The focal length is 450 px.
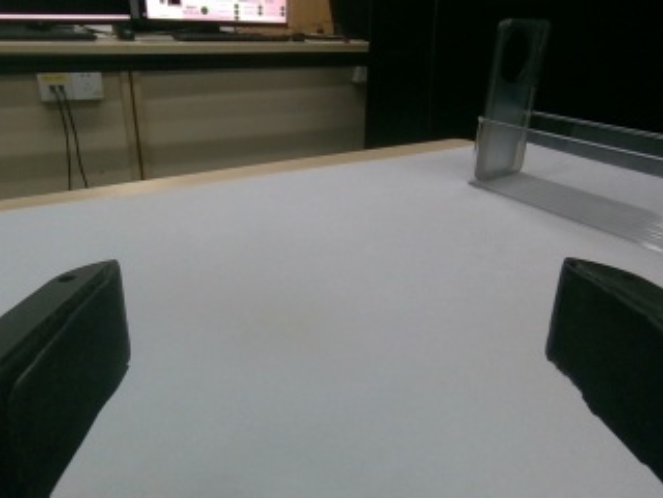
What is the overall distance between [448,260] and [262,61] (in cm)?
115.9

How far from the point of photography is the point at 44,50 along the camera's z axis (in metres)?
1.13

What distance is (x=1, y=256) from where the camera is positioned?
0.30 meters

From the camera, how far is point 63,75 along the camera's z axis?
3.956 feet

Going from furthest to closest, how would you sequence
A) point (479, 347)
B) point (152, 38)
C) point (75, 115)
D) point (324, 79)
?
1. point (324, 79)
2. point (152, 38)
3. point (75, 115)
4. point (479, 347)

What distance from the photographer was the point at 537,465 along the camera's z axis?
0.637ft

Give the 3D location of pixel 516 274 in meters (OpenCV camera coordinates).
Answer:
(0.134, 0.019, 0.340)

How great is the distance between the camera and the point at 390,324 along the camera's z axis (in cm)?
27.3

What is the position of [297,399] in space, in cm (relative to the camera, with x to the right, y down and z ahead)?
(-1.7, 7.2, 21.3)

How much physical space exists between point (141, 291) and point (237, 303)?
64mm

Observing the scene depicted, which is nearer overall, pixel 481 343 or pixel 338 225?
pixel 481 343

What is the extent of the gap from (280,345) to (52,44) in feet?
4.24

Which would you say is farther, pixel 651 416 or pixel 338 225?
pixel 338 225

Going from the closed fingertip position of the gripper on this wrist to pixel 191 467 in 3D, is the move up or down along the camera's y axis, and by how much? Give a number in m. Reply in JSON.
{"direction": "down", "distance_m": 0.080}

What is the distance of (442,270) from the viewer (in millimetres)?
337

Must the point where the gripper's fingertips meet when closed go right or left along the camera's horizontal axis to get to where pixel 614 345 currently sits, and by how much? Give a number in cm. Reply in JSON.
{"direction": "right", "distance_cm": 4.7}

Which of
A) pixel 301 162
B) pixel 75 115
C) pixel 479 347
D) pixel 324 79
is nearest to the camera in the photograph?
pixel 479 347

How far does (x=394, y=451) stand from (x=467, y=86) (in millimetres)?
1438

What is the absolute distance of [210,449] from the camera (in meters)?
0.18

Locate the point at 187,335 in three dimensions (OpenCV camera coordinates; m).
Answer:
(-0.081, 0.049, 0.248)

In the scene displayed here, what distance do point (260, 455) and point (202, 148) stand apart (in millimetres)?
1534

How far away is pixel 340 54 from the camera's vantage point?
4.714ft

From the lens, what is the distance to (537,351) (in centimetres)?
26.1

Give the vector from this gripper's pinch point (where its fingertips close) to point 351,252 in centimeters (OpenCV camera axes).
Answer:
(1.5, -0.5, 23.9)

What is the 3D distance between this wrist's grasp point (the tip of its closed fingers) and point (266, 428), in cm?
11.4

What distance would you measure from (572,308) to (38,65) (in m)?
1.44

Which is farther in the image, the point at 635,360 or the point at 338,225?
the point at 338,225
